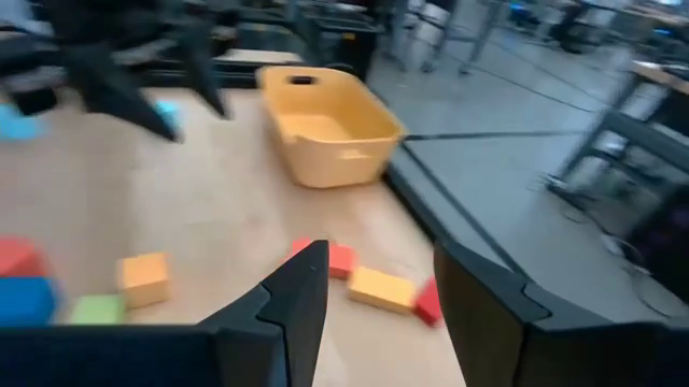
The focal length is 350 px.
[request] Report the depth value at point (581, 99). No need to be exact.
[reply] 3.9 m.
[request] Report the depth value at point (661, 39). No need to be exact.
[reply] 3.9 m.
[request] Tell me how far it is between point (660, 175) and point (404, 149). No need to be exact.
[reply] 1.6 m.
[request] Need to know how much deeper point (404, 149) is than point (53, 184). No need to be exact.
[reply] 1.9 m.
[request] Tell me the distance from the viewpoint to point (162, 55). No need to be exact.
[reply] 0.3 m.
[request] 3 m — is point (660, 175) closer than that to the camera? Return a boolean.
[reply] True
